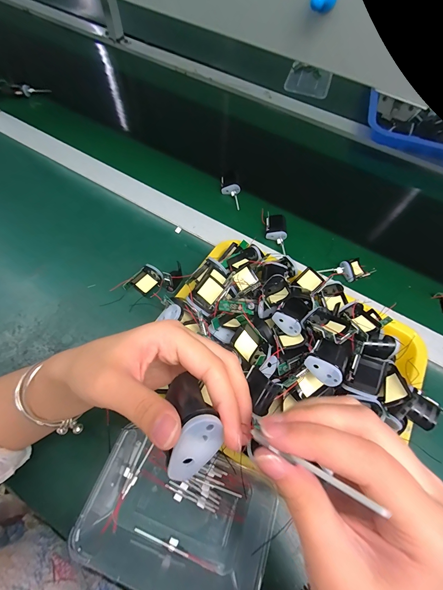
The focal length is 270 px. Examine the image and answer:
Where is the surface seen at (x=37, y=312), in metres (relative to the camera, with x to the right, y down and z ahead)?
(-0.263, 0.024, 0.392)

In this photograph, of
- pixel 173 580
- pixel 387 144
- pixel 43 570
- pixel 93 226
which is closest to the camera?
pixel 43 570

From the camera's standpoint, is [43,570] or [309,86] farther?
[309,86]

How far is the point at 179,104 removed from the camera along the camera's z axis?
69.9cm

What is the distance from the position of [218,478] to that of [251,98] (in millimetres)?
782

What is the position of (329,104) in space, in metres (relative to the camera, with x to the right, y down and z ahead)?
(0.273, -0.482, 0.665)

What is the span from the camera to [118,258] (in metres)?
0.45

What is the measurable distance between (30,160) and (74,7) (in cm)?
93.2

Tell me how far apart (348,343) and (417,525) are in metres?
0.21

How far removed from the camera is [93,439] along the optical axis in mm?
326

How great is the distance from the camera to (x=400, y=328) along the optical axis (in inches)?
14.60

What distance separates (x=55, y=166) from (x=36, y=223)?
0.431ft

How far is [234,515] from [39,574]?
0.17m

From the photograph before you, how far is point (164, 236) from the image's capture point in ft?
1.53

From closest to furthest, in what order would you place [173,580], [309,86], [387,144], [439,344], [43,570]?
[43,570] → [173,580] → [439,344] → [387,144] → [309,86]

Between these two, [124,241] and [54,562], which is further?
[124,241]

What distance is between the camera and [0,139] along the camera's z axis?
1.778 ft

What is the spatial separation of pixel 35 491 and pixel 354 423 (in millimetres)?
354

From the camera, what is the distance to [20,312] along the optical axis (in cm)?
38.8

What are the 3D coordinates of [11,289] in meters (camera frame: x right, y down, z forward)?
(-0.311, -0.009, 0.405)

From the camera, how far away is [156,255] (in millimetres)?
451

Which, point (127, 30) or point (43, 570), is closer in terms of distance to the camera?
point (43, 570)

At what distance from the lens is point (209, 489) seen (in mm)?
299
